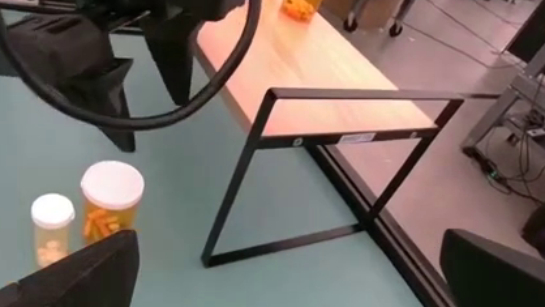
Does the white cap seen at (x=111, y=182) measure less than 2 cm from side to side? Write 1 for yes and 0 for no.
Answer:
0
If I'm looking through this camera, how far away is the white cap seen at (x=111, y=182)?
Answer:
31.5 cm
